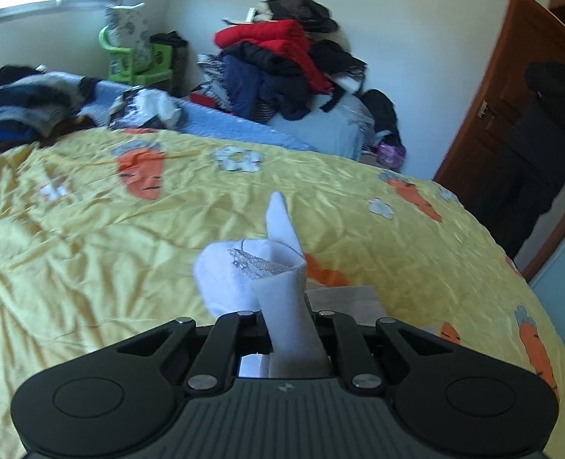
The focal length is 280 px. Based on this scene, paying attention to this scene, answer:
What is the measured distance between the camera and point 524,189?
2.925ft

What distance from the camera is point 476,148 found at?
1657 millimetres

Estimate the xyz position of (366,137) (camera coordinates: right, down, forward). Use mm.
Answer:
(493, -543, 1532)

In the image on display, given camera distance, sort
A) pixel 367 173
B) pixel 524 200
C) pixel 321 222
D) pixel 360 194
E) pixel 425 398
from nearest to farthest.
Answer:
pixel 425 398 → pixel 321 222 → pixel 360 194 → pixel 367 173 → pixel 524 200

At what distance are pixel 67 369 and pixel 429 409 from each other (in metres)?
0.092

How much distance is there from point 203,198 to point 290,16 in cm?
135.2

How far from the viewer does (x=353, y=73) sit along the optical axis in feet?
4.822

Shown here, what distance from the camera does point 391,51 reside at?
59.95 inches

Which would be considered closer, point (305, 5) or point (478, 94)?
point (305, 5)

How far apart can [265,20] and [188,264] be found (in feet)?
5.263

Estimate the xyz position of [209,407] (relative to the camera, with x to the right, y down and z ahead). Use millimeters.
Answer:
(-16, 39, 51)

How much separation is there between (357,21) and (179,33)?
1.487 meters

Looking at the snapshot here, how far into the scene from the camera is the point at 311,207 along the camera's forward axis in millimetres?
456

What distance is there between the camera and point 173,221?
335 millimetres

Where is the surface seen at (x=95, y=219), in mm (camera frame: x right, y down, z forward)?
(-231, -13, 291)

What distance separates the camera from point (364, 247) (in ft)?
1.340

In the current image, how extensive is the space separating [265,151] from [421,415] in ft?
1.844

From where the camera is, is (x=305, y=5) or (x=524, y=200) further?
(x=305, y=5)

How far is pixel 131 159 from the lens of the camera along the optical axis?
1.359 feet

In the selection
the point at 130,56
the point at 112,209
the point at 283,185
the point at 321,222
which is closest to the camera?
the point at 112,209

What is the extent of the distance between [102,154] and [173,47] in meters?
1.998

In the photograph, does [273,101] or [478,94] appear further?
[478,94]

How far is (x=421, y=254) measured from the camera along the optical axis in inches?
17.32
